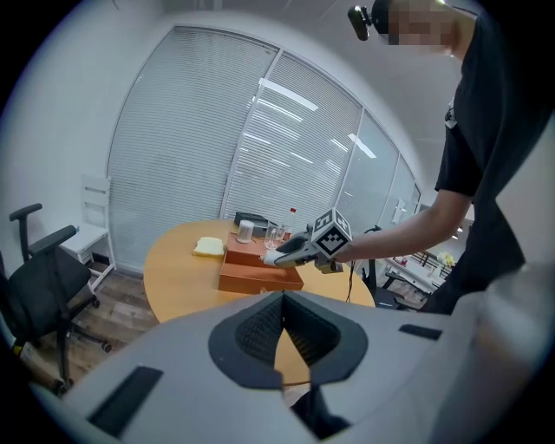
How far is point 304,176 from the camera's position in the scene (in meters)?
1.149

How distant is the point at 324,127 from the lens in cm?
104.9

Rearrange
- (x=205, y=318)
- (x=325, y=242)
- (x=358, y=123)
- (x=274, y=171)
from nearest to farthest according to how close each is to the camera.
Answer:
(x=205, y=318), (x=325, y=242), (x=274, y=171), (x=358, y=123)

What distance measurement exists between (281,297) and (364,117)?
6.498ft

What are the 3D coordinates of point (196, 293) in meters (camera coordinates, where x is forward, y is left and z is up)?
(0.269, 0.204, -0.175)

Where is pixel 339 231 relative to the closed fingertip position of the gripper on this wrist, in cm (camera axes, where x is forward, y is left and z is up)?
(13.7, -11.3, 3.5)

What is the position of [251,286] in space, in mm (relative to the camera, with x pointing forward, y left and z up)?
(324, 72, -170)

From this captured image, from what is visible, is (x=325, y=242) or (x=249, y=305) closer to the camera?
(x=249, y=305)

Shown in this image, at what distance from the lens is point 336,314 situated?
62mm

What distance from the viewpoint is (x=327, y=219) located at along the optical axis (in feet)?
0.881

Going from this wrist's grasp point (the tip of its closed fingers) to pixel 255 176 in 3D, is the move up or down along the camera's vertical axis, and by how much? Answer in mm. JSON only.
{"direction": "up", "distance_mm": 425}

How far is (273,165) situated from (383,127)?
1.697 meters

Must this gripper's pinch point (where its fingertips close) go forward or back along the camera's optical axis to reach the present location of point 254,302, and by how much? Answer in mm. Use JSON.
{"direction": "back", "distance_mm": 26}

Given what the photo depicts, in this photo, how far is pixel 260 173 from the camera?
1012mm

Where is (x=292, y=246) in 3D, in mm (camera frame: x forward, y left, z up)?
(368, -39, -68)

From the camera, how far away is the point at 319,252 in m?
0.280

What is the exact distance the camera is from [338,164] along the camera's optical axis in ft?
4.028

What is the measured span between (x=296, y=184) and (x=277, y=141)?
1.309 feet

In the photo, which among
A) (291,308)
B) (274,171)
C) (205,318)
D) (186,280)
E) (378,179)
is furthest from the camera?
(378,179)

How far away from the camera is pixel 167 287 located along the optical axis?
245mm

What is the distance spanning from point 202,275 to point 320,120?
1.447 m

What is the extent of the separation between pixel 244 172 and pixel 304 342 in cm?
105.4

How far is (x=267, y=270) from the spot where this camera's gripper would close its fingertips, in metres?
0.374

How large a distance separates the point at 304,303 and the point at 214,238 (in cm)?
54.7

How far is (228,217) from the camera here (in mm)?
1027

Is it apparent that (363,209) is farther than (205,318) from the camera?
Yes

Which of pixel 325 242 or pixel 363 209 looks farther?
pixel 363 209
